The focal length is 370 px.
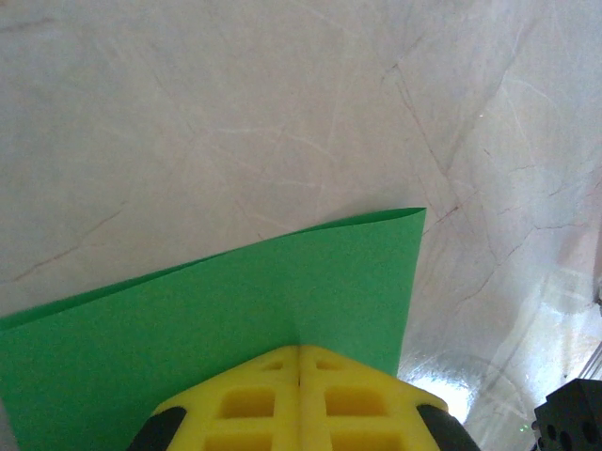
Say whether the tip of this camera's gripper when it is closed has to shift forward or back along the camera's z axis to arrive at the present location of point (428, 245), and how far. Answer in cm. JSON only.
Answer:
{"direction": "forward", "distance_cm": 2.8}

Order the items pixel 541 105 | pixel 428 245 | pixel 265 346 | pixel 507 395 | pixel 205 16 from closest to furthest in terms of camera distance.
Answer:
pixel 205 16 < pixel 265 346 < pixel 428 245 < pixel 541 105 < pixel 507 395

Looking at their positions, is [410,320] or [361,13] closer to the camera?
[361,13]

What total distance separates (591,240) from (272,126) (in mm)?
293

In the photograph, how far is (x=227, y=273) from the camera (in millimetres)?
73

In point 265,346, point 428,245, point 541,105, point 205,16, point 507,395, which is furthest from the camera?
point 507,395

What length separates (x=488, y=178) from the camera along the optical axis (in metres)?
0.134

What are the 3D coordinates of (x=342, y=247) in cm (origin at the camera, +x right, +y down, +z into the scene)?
(1.2, 0.5, 9.2)

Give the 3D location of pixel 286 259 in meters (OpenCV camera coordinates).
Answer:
(-0.002, 0.007, 0.081)

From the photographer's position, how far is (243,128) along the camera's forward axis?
0.220 ft

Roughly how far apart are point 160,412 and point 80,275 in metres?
0.027

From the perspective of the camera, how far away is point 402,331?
0.402 ft

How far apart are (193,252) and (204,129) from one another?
0.87 inches

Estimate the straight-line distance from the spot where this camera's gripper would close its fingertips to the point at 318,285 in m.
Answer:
0.022

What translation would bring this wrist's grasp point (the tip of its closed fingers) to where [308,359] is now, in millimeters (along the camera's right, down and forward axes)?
(2, -6, -12)

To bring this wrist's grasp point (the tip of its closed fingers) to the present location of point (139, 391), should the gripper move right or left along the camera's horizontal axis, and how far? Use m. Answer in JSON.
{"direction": "left", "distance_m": 0.030}

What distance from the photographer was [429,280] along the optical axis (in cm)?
12.7

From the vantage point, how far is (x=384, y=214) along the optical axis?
0.101 metres

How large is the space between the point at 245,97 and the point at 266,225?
2.6 cm

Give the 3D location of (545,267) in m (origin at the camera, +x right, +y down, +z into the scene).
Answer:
(0.144, 0.023, 0.211)

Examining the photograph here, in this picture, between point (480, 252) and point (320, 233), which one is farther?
point (480, 252)

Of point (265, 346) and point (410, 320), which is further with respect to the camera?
point (410, 320)

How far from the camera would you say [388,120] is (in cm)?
9.1

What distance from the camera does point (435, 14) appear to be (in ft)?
0.299

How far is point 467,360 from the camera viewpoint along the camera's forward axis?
0.569 feet

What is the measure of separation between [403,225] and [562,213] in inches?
6.08

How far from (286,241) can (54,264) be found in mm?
43
